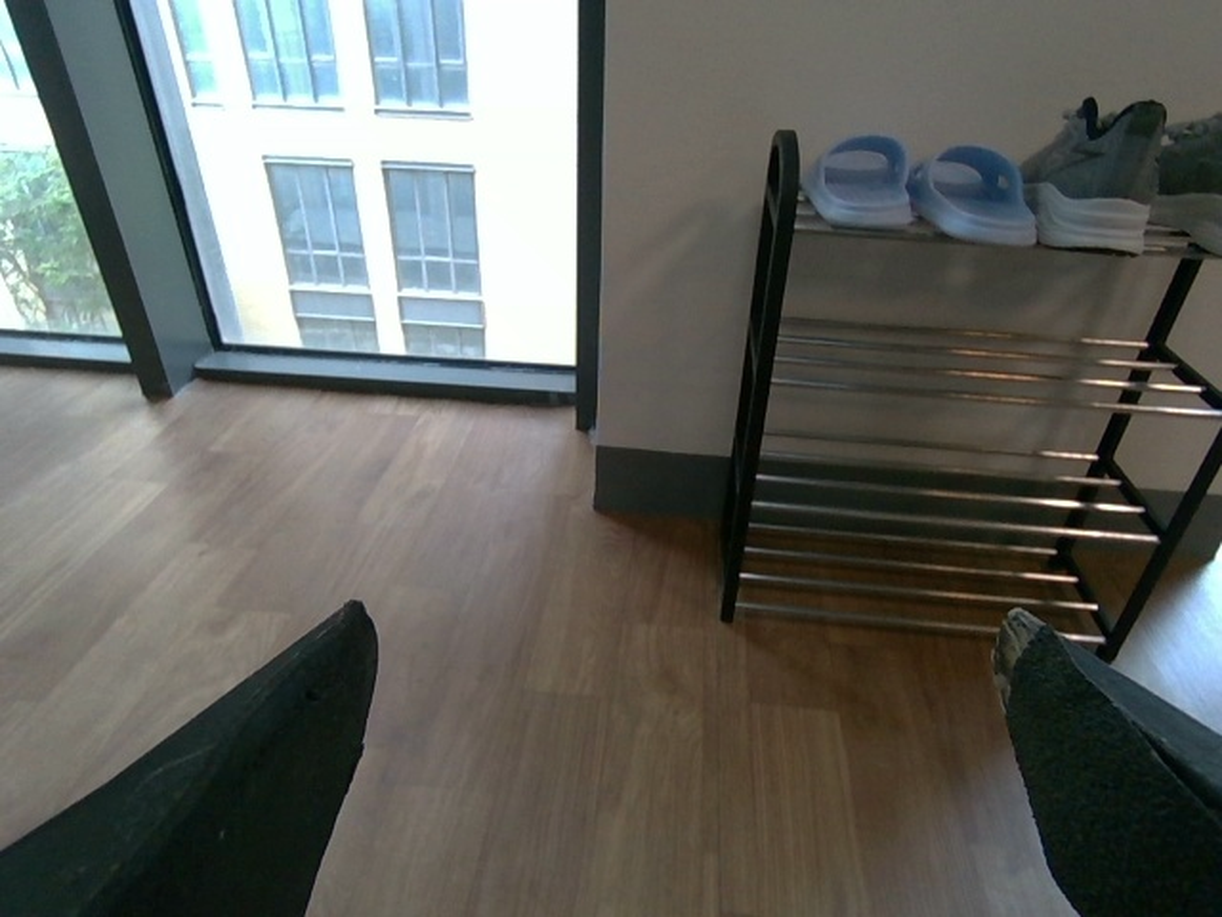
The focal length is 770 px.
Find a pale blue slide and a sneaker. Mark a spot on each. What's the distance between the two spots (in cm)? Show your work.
Pale blue slide: at (965, 190), depth ≈ 76.9 cm
Sneaker: at (1093, 182), depth ≈ 70.7 cm
Difference in the image plane ≈ 9.3 cm
Depth difference = 76.9 - 70.7 = 6.2 cm
Total distance = √(difference in the image plane² + depth difference²) = √(9.3² + 6.2²) = 11.2 cm
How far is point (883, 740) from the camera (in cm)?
79.7
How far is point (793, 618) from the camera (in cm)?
95.2
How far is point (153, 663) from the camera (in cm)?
88.0
